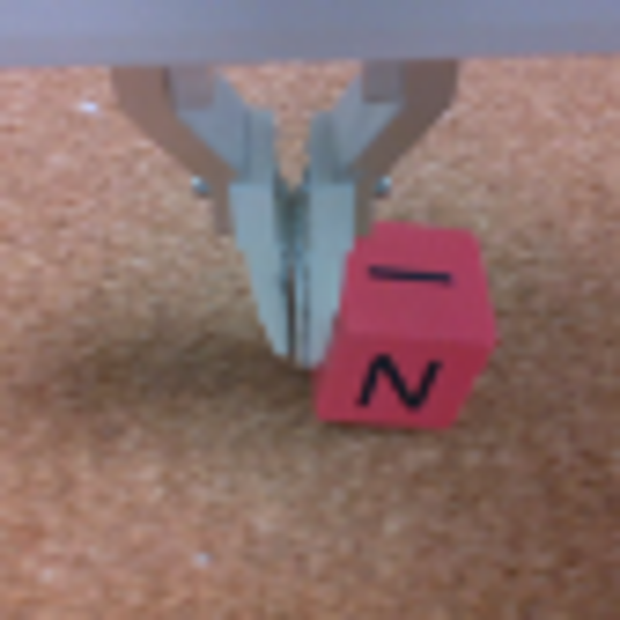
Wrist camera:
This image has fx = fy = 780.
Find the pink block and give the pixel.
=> (402, 328)
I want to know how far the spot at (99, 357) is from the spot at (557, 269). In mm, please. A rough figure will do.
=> 130 millimeters.
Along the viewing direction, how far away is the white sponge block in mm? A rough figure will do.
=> Can't see any white sponge block.
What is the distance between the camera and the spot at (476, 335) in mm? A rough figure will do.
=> 224 millimeters.
